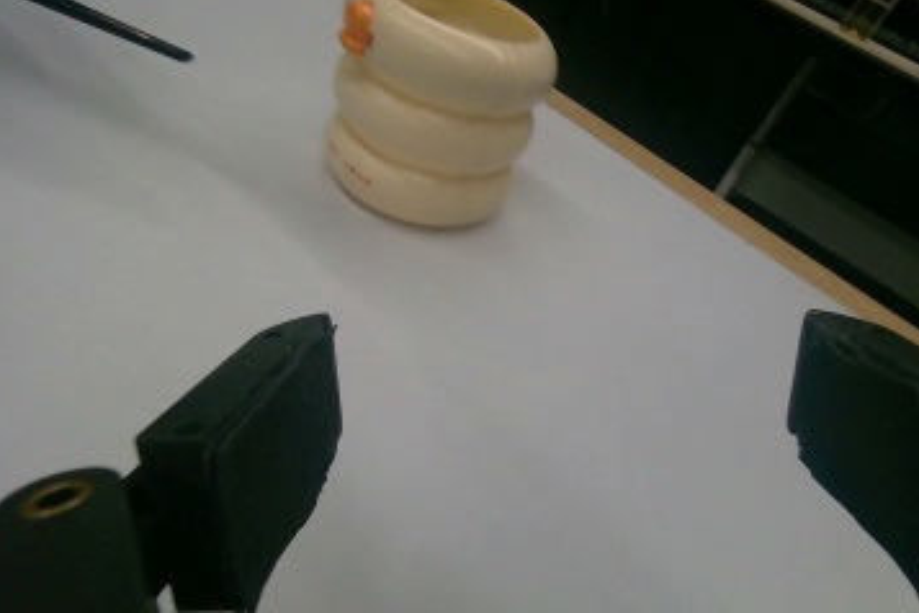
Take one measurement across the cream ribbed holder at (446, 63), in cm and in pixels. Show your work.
Real span ≈ 9.4 cm
Edge pixels: (335, 94), (532, 120)
Span in the image = sqrt((532 - 335)^2 + (120 - 94)^2) = 199 px
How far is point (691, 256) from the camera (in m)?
0.379
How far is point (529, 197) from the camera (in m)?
0.359
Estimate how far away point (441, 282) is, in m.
0.270
